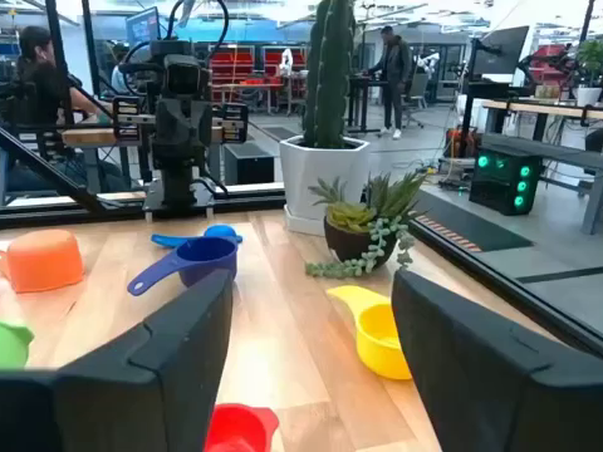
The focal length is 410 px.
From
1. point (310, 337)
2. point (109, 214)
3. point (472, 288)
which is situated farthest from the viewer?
point (109, 214)

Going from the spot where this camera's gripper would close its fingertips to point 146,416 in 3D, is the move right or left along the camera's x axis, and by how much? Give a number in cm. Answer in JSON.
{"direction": "left", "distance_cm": 2.5}

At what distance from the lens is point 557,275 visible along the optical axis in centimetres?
249.4

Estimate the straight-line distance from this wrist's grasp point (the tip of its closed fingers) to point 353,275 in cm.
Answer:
42.2

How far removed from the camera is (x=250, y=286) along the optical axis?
495 mm

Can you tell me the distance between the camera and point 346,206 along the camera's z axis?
54.4 cm

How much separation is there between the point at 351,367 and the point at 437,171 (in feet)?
14.747

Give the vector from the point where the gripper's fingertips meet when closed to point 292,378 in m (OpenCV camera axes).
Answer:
(-0.012, 0.112, 0.237)

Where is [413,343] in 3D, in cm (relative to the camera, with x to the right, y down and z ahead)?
(2.5, 2.7, 9.3)

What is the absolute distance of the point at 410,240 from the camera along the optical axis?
0.522 meters

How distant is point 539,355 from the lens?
0.211 feet

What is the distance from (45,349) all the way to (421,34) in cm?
537.4

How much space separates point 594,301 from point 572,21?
97.46 inches

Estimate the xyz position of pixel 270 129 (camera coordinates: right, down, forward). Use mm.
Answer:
(-365, -1118, 4708)

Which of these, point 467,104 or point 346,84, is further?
point 467,104

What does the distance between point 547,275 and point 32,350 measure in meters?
2.734

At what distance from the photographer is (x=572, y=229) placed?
326.9 cm

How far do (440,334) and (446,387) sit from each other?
0.010 m

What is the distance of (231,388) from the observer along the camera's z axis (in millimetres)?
333

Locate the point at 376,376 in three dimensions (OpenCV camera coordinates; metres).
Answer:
(0.064, 0.129, 0.354)

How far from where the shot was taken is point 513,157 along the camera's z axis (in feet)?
11.603

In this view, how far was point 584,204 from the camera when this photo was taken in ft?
12.654

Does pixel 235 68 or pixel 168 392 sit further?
pixel 235 68

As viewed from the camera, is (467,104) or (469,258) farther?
(467,104)

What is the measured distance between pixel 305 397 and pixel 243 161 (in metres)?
2.385

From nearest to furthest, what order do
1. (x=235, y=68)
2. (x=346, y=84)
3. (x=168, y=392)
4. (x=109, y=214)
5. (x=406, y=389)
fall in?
(x=168, y=392) → (x=406, y=389) → (x=346, y=84) → (x=109, y=214) → (x=235, y=68)

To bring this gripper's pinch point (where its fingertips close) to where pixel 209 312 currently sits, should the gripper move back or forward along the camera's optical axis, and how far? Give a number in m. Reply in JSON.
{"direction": "back", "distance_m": 0.029}
